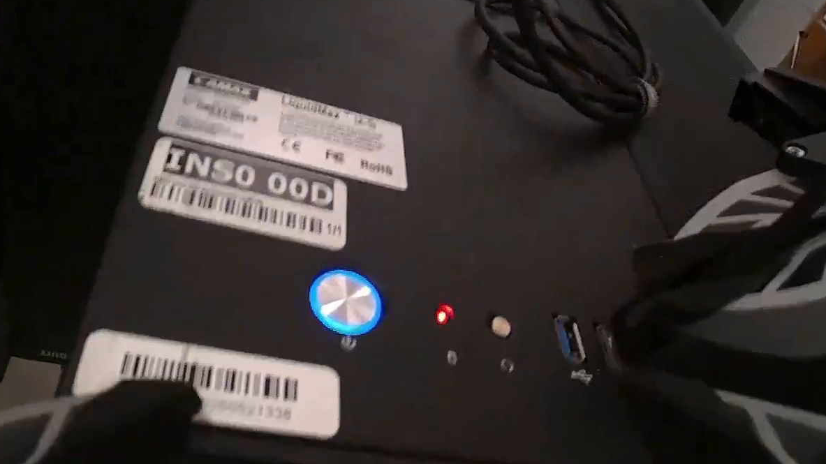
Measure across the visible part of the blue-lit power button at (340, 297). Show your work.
Real span ≈ 1.7 cm
Endpoints: (319, 276), (371, 328)
Apparent span = √((371 − 319)² + (328 − 276)²) = 74 px
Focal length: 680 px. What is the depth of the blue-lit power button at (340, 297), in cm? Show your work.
Distance from the camera = focal length × real span / apparent span = 680 × 1.7 / 74 = 15.6 cm
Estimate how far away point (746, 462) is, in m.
0.077
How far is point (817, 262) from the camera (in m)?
0.158
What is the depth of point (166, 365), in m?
0.128
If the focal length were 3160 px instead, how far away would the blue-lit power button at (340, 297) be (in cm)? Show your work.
Distance from the camera = focal length × real span / apparent span = 3160 × 1.7 / 74 = 72.6 cm
